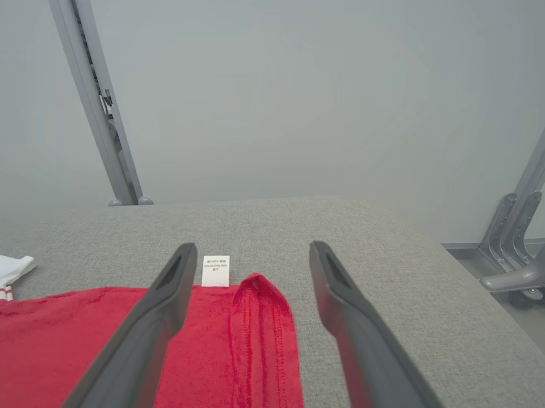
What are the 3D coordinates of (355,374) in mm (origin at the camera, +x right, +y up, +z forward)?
(20, -41, 65)

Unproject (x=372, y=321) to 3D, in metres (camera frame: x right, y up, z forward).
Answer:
(0.026, -0.030, 0.072)

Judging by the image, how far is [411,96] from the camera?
0.63 m

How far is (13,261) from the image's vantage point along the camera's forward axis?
26.8 centimetres

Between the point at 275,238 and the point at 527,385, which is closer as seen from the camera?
the point at 527,385

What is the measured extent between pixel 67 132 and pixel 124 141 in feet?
0.41

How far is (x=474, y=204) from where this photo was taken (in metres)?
0.77

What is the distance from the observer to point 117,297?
0.760ft

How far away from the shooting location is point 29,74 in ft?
1.81

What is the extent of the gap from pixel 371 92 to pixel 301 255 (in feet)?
1.53

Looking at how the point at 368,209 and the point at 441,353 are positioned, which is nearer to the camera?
the point at 441,353

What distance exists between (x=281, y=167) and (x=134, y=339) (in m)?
0.65

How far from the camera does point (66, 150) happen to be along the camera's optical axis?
632 millimetres

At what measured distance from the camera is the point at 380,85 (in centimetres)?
62.1

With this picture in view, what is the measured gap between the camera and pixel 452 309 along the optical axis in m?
0.26

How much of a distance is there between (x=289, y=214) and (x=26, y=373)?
0.32 m

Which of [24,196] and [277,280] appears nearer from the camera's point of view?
[277,280]
